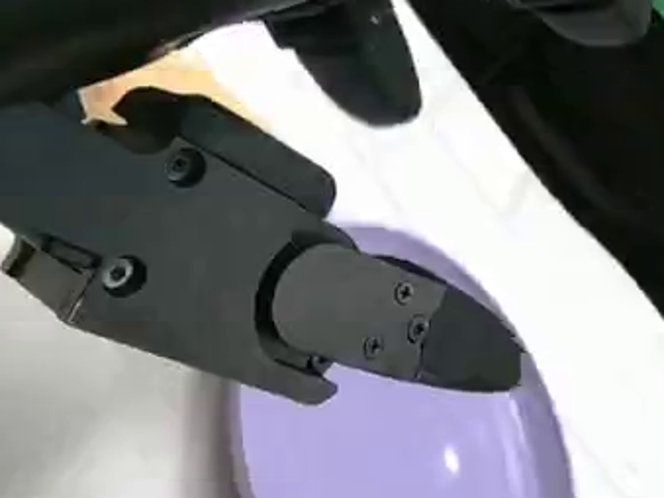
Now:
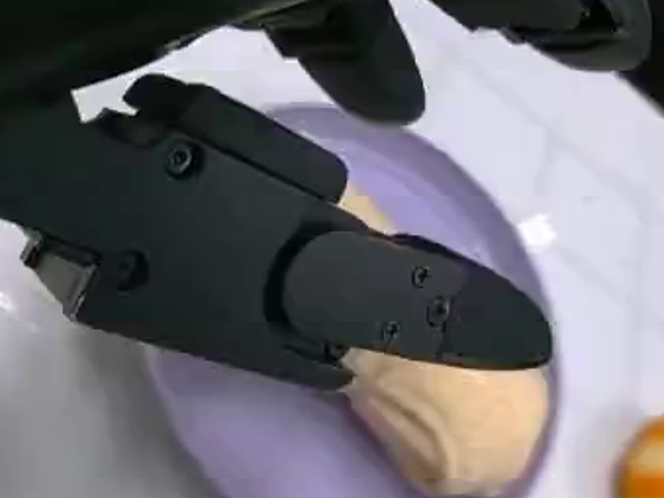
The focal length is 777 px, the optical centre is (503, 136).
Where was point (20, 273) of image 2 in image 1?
hidden
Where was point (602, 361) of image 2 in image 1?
out of view
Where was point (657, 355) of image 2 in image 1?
out of view
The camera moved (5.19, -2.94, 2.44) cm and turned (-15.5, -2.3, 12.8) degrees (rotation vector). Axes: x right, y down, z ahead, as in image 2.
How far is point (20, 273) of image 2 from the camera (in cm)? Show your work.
In image 1: hidden, so can't triangulate
Estimated depth: about 26.1 cm
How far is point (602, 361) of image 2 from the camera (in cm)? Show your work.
In image 1: out of view, so can't triangulate
Estimated depth: about 41.9 cm
